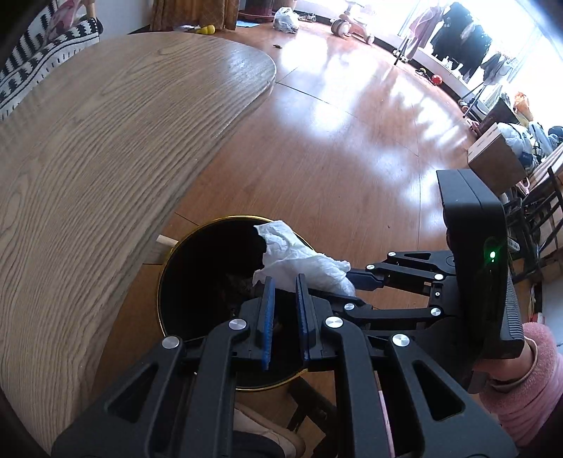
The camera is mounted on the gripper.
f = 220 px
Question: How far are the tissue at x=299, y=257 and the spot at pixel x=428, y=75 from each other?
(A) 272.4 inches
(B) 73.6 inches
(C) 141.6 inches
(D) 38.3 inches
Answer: C

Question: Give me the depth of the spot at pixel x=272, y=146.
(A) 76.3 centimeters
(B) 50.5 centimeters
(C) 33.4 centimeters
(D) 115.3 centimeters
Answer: A

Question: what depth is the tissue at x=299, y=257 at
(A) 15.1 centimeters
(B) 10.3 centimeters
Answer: A

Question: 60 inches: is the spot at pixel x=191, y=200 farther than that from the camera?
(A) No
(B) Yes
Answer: A

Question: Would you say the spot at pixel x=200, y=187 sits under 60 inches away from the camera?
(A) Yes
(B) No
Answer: A

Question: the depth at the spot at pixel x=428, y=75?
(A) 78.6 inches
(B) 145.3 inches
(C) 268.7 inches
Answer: A

